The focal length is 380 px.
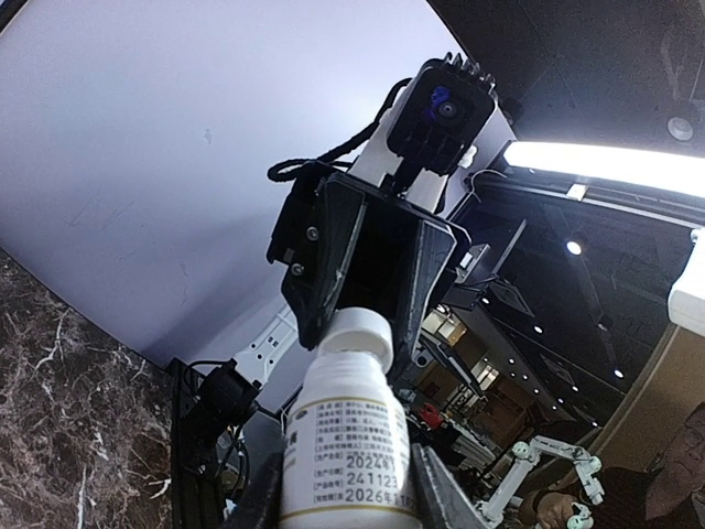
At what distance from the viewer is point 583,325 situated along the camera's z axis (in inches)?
168.12

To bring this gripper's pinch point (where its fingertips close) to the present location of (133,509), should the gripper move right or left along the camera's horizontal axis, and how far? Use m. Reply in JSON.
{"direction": "left", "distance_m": 0.236}

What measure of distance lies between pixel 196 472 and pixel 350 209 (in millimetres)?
474

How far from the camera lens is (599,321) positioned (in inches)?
152.49

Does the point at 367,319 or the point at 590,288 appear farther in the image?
the point at 590,288

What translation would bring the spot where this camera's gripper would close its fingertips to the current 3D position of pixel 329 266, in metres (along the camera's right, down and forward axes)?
(-0.007, -0.054, 0.051)

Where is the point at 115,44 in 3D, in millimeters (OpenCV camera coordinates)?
(-411, -399, 514)

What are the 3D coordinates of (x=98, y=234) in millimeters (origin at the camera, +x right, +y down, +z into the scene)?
(-450, -59, 595)

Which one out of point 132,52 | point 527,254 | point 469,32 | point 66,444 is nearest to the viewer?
point 66,444

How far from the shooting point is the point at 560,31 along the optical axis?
2139mm

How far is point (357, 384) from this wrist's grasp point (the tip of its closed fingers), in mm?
24

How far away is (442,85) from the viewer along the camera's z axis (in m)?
0.144

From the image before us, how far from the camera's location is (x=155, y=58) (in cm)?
55.1

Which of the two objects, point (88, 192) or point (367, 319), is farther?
point (88, 192)

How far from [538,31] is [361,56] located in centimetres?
262.5

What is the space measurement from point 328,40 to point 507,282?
519.5cm

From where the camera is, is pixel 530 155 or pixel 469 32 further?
pixel 469 32

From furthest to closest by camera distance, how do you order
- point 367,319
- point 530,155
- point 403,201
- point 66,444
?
point 530,155, point 66,444, point 403,201, point 367,319

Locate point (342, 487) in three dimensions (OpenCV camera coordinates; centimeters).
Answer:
(0.0, 4.6, 7.0)

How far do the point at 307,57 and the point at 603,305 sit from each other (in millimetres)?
4451

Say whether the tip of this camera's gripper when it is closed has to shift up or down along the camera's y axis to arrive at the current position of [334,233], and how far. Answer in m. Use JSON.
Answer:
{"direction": "up", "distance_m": 0.068}

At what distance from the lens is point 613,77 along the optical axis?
6.670ft

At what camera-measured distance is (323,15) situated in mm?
633

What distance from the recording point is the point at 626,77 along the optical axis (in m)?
1.931

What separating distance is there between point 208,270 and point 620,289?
4125mm

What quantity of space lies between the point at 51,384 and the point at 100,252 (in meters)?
0.304

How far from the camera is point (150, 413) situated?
0.498 metres
